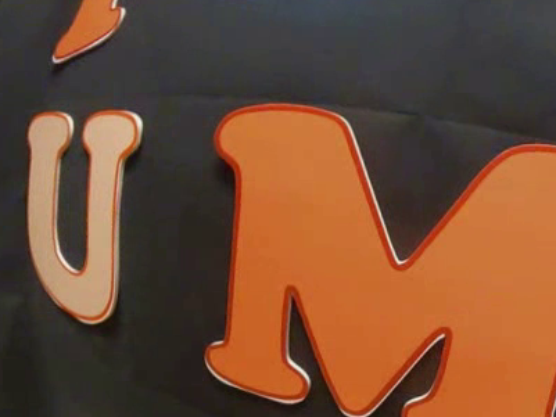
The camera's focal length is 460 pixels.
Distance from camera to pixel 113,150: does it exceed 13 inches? yes
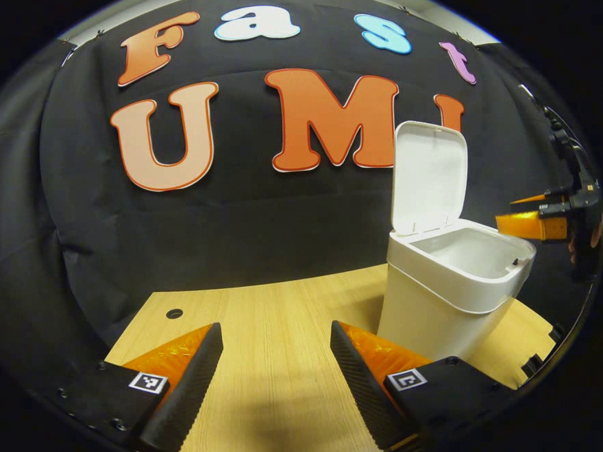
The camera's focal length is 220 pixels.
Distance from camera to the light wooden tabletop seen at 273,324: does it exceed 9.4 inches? yes
